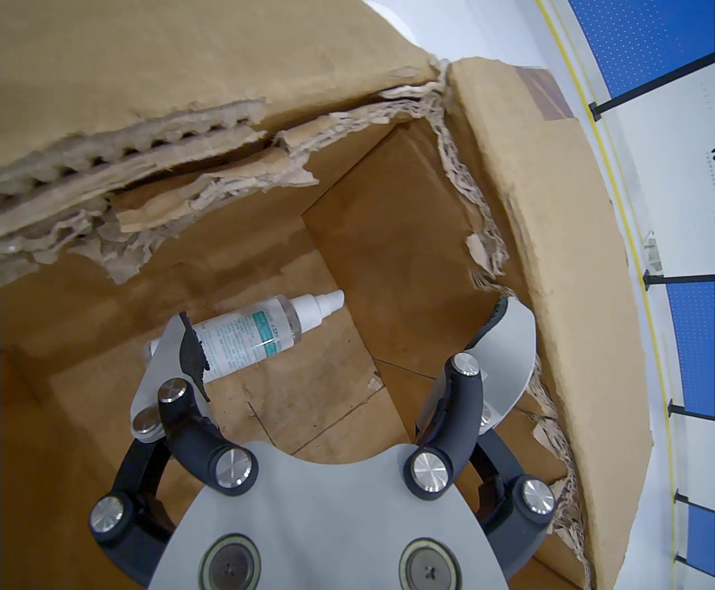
The z-distance from the camera to the spray bottle at [251, 336] is 6.9 inches.
Between the point at [501, 148] and the point at [575, 87], the one lying at greater depth is the point at [575, 87].
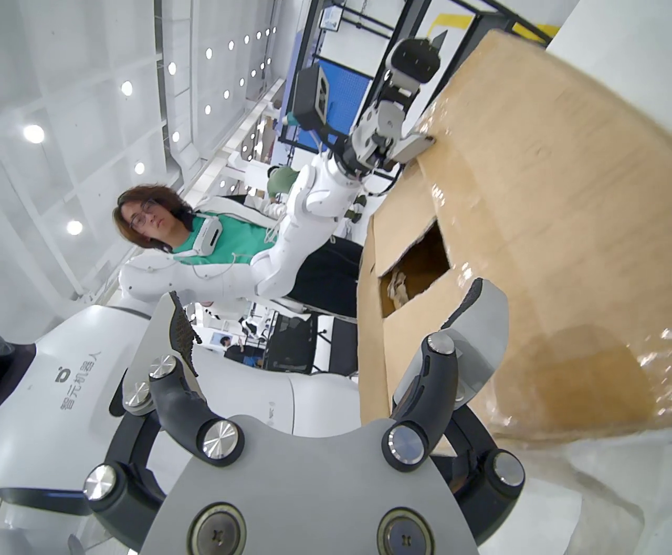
The z-distance from the camera to the point at [52, 389] is 12.4 inches.
Between the cardboard box at [552, 185] and the point at [457, 441], the one lying at greater depth is the cardboard box at [552, 185].
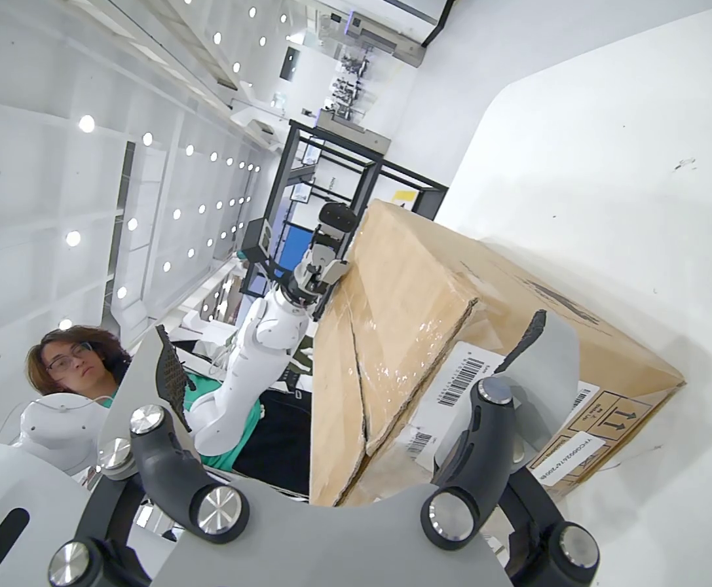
The z-distance from the camera to the box at [416, 290] is 7.8 inches.
Between the point at [340, 344] and the point at [654, 521], the one lying at greater depth is the point at [340, 344].
